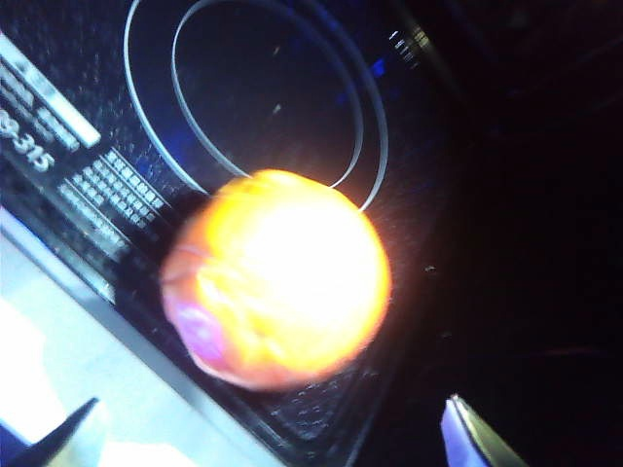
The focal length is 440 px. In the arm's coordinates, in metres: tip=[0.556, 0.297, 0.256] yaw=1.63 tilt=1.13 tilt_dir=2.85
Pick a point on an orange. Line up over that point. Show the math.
Orange: pixel (237, 272)
Going straight down, the gripper lands at: (141, 421)
Error right in the picture ≈ 0.000 m
Error up in the picture ≈ 0.039 m
Picture right, in the arm's axes = (cos(yaw), sin(yaw)) = (cos(1.63), sin(1.63)) = (-0.059, 0.998)
Picture up, in the arm's axes = (-sin(yaw), cos(yaw)) = (-0.998, -0.059)
Move = error right · picture right + error up · picture up = 0.000 · (-0.059, 0.998) + 0.039 · (-0.998, -0.059) = (-0.039, -0.002) m
Target = tip + move = (0.556, 0.297) + (-0.039, -0.002) = (0.517, 0.295) m
Length of the move = √((-0.039)² + (-0.002)²) = 0.039 m
Already lined up (within 0.02 m)? 0.039 ≥ 0.02, so no
